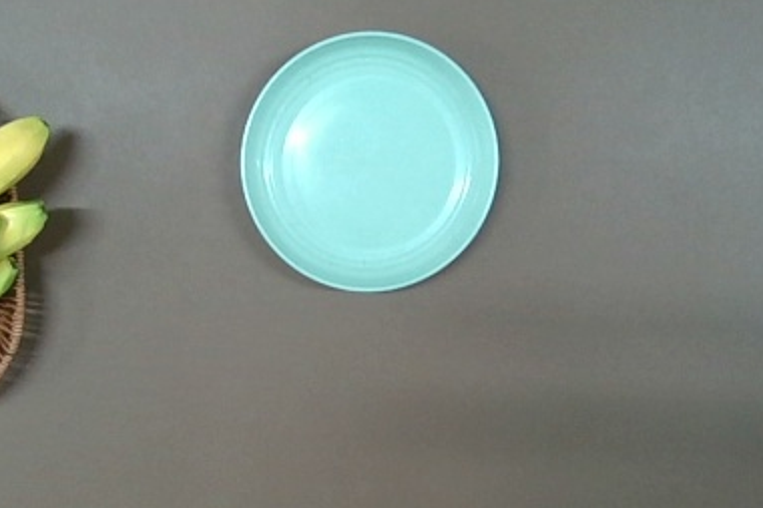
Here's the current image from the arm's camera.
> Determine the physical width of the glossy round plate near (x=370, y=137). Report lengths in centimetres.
19.8 centimetres wide.
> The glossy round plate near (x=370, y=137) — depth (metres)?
Roughly 0.621 metres.
